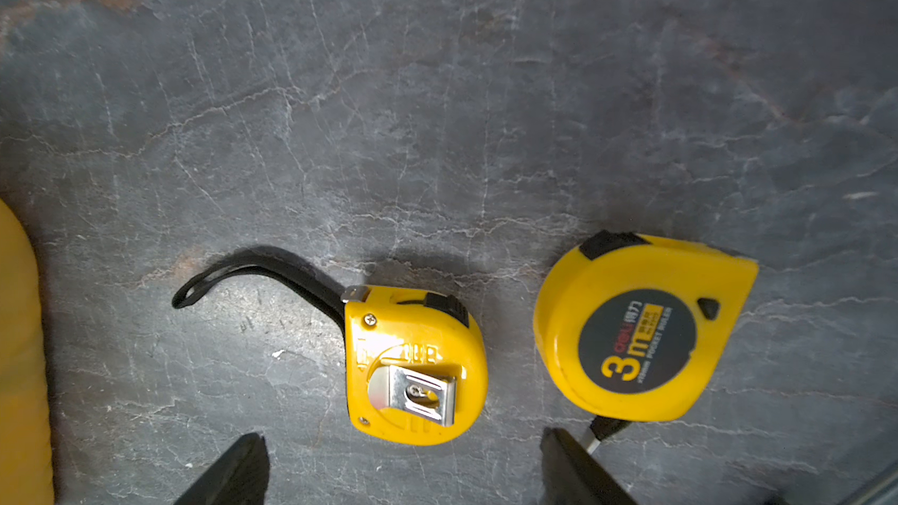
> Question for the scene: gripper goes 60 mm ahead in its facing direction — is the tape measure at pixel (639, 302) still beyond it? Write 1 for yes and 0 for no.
0
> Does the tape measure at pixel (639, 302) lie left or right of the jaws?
right
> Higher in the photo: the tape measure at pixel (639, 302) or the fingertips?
the tape measure at pixel (639, 302)
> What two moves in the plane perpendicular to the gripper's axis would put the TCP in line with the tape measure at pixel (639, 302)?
73 mm right, 28 mm up
